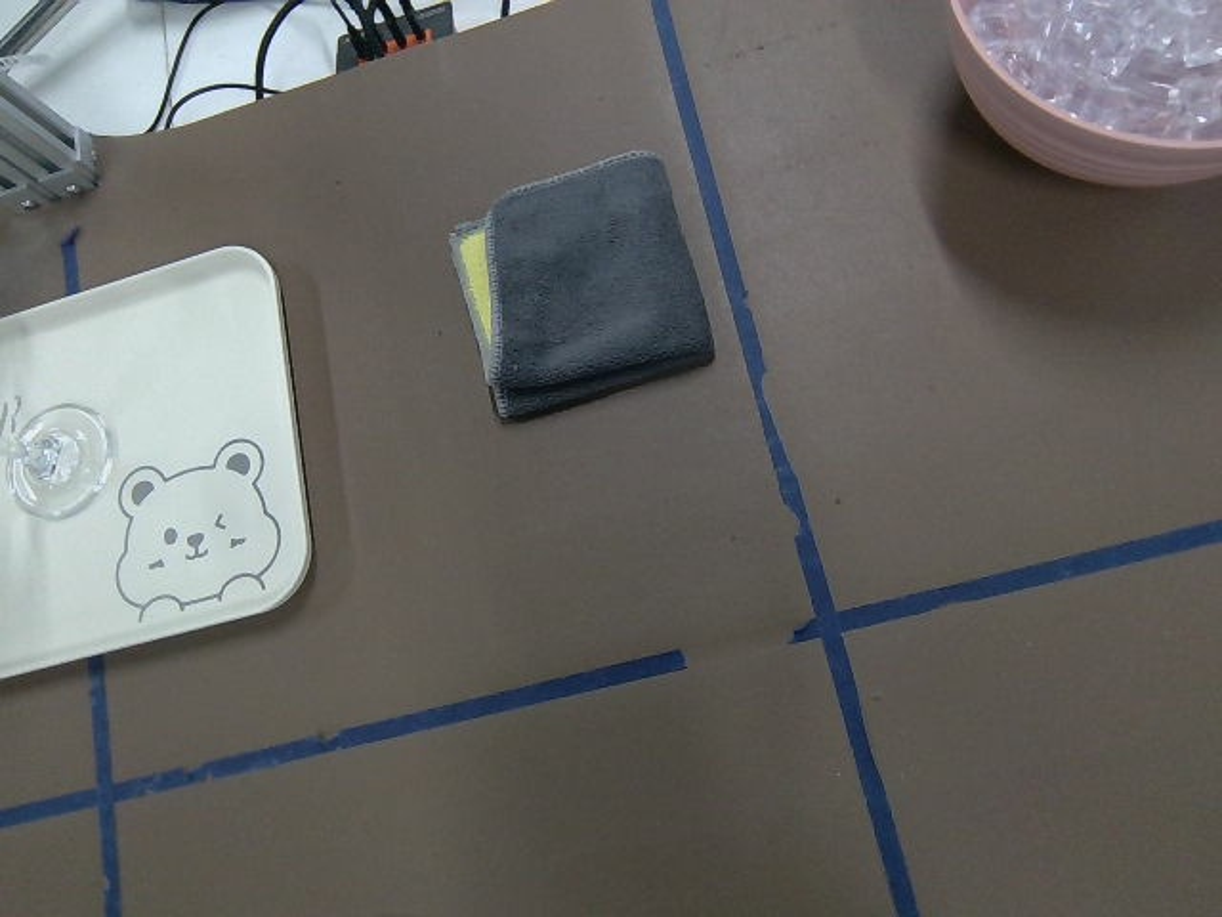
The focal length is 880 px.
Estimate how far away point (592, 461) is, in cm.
46.9
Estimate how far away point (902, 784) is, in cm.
40.4
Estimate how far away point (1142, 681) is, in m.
0.395
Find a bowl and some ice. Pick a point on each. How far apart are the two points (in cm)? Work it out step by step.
Bowl: at (1066, 144), depth ≈ 38.8 cm
Ice: at (1127, 65), depth ≈ 40.9 cm
Difference in the image plane ≈ 5.9 cm
Depth difference = 40.9 - 38.8 = 2.1 cm
Total distance = sqrt(difference in the image plane^2 + depth difference^2) = sqrt(5.9^2 + 2.1^2) = 6.3 cm
